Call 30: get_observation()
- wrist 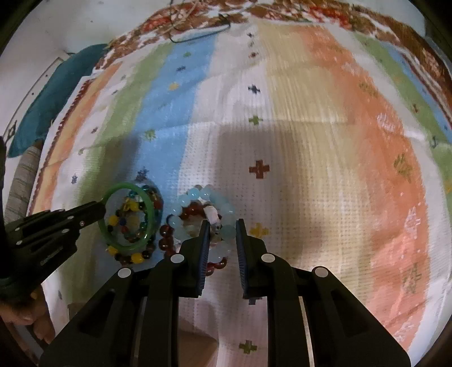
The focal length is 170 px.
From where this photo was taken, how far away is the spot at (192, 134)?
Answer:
Depth: 19.8 centimetres.
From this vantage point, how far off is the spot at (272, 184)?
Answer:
Roughly 15.5 centimetres.
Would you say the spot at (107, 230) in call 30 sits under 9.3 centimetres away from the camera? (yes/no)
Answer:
No
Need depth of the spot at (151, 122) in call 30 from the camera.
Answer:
Around 22.9 centimetres.
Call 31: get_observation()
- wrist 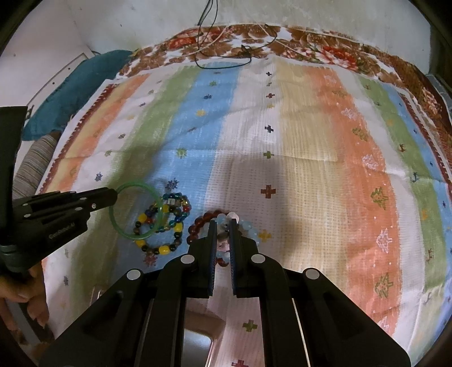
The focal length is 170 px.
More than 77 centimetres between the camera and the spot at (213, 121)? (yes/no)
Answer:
No
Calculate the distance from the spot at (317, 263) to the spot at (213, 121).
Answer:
It comes to 28.4 centimetres.
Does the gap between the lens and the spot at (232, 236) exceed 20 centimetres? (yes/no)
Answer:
No
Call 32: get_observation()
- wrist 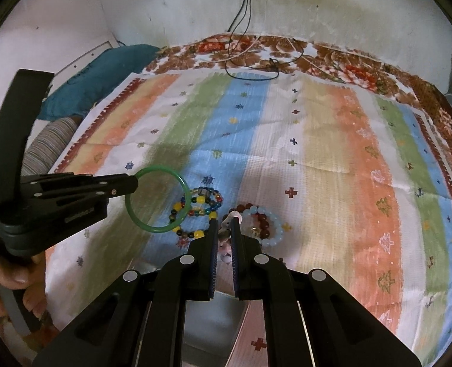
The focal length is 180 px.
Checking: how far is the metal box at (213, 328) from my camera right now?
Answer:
I'd estimate 17.8 centimetres.
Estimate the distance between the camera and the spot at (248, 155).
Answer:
The spot at (248, 155) sits about 33.4 centimetres away.
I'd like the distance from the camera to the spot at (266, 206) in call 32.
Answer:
About 27.4 centimetres from the camera.
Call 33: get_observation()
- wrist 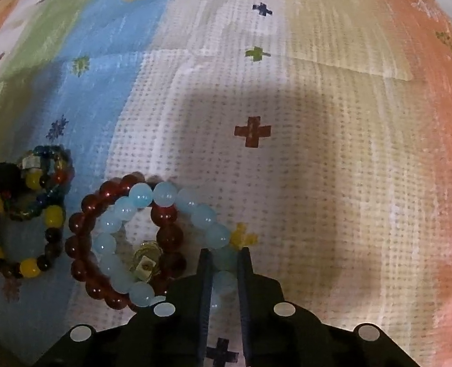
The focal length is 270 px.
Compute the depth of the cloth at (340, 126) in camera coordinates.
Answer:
The camera is 14.3 centimetres from the cloth at (340, 126).
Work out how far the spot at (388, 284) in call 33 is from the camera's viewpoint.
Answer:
Depth: 11.2 centimetres.
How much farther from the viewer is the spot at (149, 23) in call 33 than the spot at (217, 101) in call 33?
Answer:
That's about 3.7 centimetres.
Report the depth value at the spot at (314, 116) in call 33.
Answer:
The depth is 14.6 centimetres.
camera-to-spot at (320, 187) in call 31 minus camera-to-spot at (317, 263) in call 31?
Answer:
The spot at (320, 187) in call 31 sits 4.5 centimetres further back.
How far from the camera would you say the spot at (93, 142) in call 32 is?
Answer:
The camera is 44.3 centimetres from the spot at (93, 142) in call 32.
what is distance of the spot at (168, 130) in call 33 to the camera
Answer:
About 15.2 centimetres.
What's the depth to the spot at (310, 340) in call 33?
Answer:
I'd estimate 6.3 centimetres.
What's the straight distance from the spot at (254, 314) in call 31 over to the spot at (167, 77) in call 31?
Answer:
About 61.6 centimetres.
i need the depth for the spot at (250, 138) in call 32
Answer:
The spot at (250, 138) in call 32 sits about 35.7 centimetres away.
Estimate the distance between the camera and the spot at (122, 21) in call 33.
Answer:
The spot at (122, 21) in call 33 sits about 20.2 centimetres away.
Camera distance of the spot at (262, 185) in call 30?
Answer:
15.7 centimetres, roughly.
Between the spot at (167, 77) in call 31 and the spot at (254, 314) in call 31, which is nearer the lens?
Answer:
That's the spot at (254, 314) in call 31.
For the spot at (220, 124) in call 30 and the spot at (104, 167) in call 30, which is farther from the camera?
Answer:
The spot at (104, 167) in call 30 is further away.
